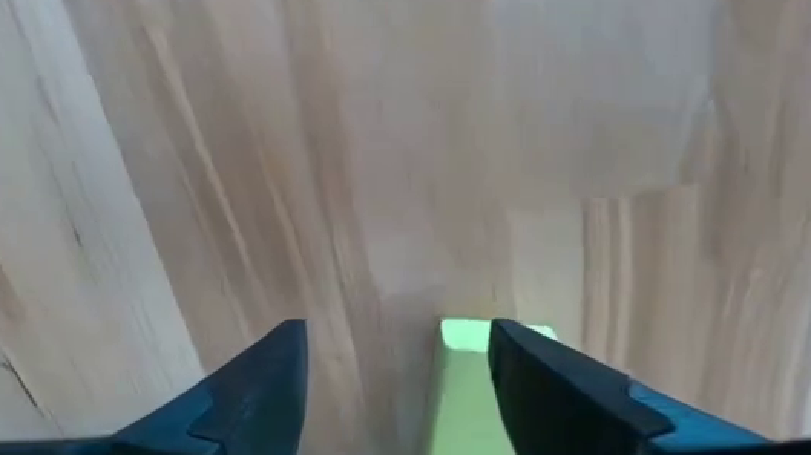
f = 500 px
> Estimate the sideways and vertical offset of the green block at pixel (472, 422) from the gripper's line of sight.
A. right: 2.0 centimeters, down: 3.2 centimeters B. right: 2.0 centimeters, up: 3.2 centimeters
A
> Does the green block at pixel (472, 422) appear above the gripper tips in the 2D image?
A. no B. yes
A
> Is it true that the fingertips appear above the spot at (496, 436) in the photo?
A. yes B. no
A
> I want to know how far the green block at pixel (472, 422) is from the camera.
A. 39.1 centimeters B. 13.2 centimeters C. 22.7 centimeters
B
